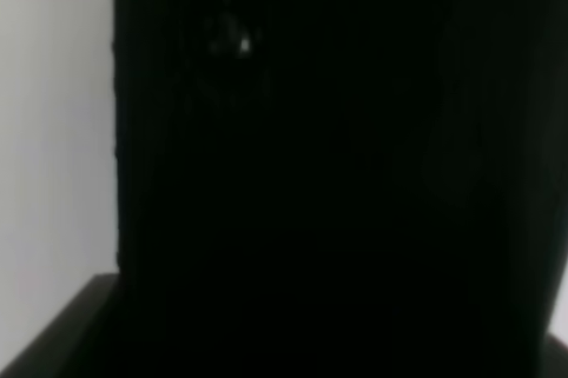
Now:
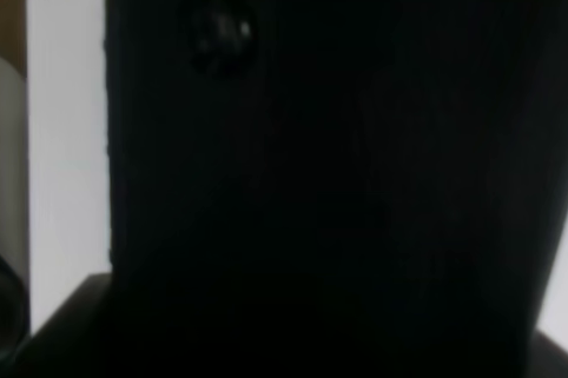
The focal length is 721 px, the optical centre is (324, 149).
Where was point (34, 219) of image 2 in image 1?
out of view
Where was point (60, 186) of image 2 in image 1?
out of view
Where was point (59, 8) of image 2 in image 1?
out of view
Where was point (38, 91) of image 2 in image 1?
out of view
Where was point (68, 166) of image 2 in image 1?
out of view
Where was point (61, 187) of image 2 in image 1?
out of view
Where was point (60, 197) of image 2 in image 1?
out of view
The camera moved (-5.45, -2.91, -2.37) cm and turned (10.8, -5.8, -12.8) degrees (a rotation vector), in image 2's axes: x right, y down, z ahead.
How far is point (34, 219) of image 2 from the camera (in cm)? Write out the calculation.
In image 1: out of view, so can't triangulate
Depth ≈ 31.6 cm
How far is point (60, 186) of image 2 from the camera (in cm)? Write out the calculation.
In image 1: out of view, so can't triangulate
Depth ≈ 31.9 cm
